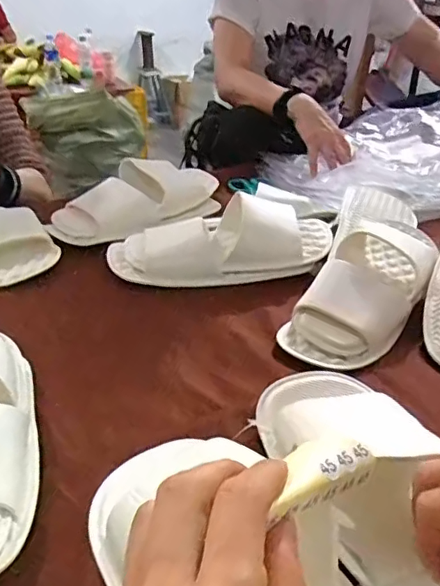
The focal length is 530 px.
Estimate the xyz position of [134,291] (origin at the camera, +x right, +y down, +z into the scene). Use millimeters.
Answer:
(-96, -2, 604)

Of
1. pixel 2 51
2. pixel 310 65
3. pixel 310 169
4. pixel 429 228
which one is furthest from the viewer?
pixel 2 51

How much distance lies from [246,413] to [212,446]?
0.075 metres

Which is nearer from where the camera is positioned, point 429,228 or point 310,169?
point 429,228

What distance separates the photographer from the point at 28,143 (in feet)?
3.192

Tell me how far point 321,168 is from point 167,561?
0.847 meters

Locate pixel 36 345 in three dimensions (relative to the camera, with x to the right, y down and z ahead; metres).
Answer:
(-0.174, 0.050, 0.508)

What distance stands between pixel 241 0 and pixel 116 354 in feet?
2.878

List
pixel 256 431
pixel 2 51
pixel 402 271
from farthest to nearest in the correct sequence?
pixel 2 51 > pixel 402 271 > pixel 256 431

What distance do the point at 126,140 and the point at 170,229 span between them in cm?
156.1

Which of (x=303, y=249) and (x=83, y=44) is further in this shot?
(x=83, y=44)

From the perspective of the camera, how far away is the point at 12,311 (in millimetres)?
560

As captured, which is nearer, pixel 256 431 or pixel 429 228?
pixel 256 431

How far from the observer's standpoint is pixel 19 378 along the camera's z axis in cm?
43.1

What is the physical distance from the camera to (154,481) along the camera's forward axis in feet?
1.059

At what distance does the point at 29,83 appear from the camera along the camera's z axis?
93.24 inches

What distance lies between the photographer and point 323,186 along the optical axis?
88.2cm

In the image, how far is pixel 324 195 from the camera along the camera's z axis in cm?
85.2

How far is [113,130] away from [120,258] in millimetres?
1547

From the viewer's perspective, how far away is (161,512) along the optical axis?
182 millimetres

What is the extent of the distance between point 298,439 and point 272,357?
150 mm

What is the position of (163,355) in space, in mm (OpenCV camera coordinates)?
(-54, 60, 505)

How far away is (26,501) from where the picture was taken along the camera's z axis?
1.091 feet
